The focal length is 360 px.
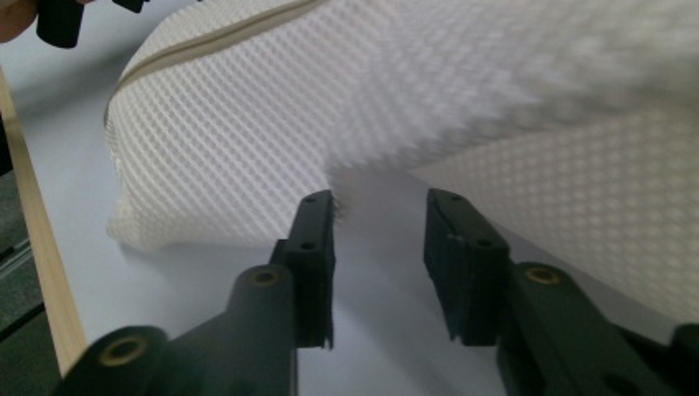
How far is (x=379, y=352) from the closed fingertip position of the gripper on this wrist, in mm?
53

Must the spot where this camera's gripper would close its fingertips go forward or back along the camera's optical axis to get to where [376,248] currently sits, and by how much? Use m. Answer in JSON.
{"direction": "forward", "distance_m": 0.035}

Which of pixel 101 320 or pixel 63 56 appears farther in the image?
pixel 63 56

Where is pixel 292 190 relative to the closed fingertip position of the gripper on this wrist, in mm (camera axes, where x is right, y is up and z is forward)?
(-29, 9, 16)

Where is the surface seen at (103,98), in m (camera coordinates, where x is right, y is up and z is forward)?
(-0.185, 0.075, 0.268)

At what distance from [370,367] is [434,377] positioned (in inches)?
0.89

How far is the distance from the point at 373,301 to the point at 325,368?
3.0cm

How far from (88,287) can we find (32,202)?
9.1 cm

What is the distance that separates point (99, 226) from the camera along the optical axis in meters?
0.195

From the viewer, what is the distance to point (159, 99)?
0.149m

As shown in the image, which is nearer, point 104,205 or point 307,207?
point 307,207

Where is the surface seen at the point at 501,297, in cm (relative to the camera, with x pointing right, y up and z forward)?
(3.0, -2.0, 7.1)

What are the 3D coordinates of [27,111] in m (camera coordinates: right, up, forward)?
(-0.254, 0.068, 0.281)

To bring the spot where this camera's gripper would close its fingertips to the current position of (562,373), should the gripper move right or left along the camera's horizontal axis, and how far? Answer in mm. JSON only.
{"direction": "right", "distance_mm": 20}

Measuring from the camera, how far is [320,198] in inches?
3.84

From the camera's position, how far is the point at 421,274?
138 mm

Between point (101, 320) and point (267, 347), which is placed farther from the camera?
point (101, 320)

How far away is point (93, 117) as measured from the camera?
0.257 m

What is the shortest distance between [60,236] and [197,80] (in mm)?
129

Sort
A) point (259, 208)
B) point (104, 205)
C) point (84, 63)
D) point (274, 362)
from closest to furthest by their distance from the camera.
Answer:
point (274, 362), point (259, 208), point (104, 205), point (84, 63)

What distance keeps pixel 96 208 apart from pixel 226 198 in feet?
0.411

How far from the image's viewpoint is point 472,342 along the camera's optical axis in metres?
0.073

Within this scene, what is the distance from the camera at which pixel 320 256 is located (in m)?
0.073

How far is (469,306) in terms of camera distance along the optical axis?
0.071 m

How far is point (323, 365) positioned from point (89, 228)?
0.155 meters

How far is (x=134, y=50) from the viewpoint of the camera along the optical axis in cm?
30.0

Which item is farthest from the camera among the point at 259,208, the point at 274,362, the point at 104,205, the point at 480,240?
the point at 104,205
